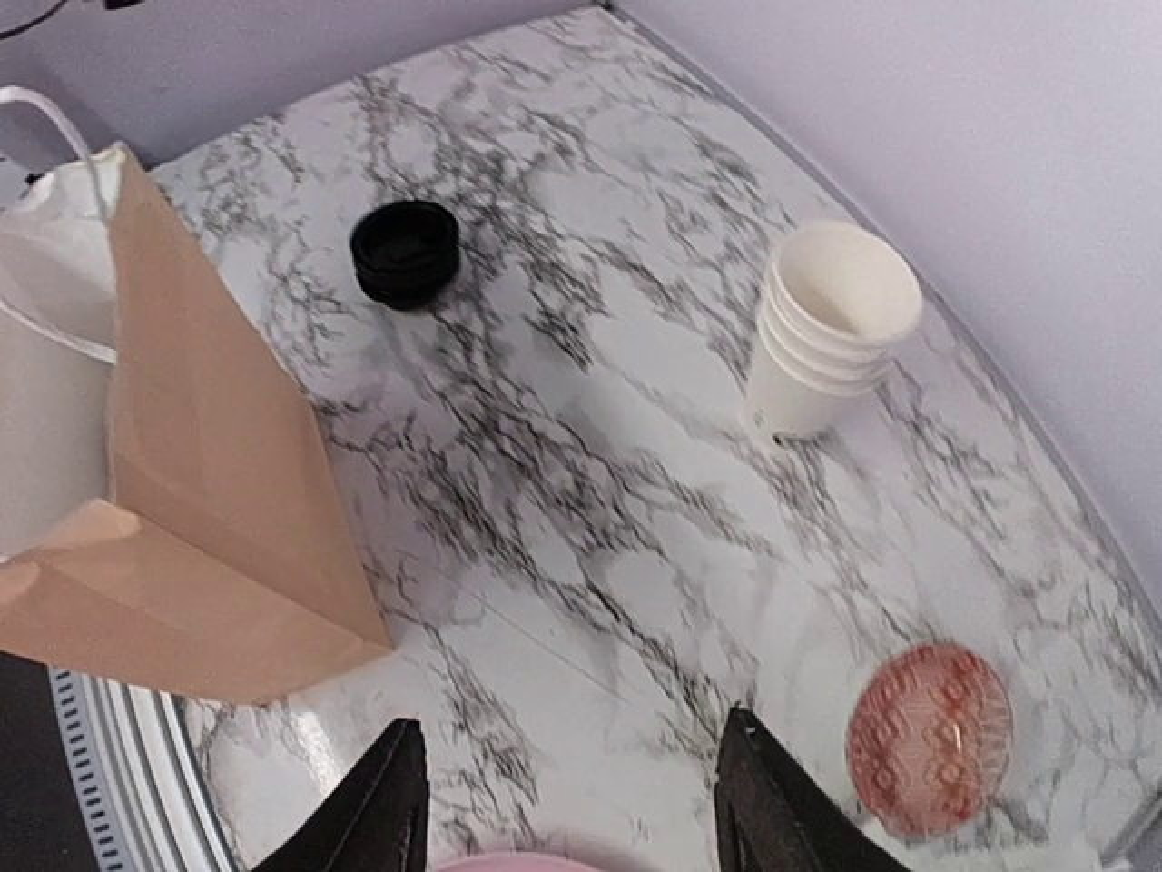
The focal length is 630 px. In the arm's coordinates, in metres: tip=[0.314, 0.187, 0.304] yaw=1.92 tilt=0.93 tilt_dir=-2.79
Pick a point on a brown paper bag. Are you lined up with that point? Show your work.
Brown paper bag: pixel (215, 582)
Where the gripper would land if lowered vertically: (572, 738)
Gap right in the picture ≈ -0.133 m
Gap up in the picture ≈ 0.049 m
Picture right, in the arm's axes = (cos(yaw), sin(yaw)) = (cos(1.92), sin(1.92)) = (-0.342, 0.940)
Picture up, in the arm's axes = (-sin(yaw), cos(yaw)) = (-0.940, -0.342)
Move = gap right × picture right + gap up × picture up = -0.133 × (-0.342, 0.940) + 0.049 × (-0.940, -0.342) = (-0.001, -0.142) m
Target = tip + move = (0.314, 0.187) + (-0.001, -0.142) = (0.313, 0.045) m
Distance to move = √((-0.001)² + (-0.142)²) = 0.142 m
Lined up (within 0.02 m)? 0.142 ≥ 0.02, so no
